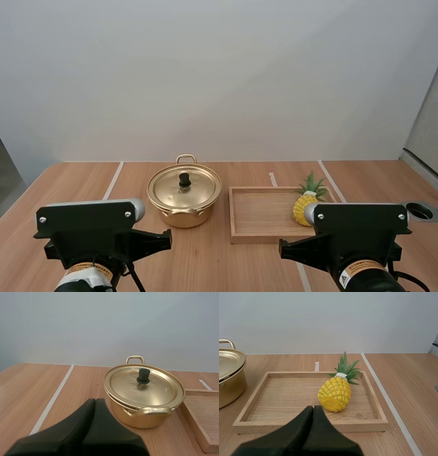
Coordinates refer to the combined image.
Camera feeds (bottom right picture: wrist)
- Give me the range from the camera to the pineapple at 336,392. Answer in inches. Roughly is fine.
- 9 in.
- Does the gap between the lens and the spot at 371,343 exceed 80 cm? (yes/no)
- No.
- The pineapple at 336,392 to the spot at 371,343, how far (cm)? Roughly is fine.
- 31 cm.
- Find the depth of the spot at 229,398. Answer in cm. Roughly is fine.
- 27 cm.
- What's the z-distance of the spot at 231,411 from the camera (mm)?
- 269 mm.
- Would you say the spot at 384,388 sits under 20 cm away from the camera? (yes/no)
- No.
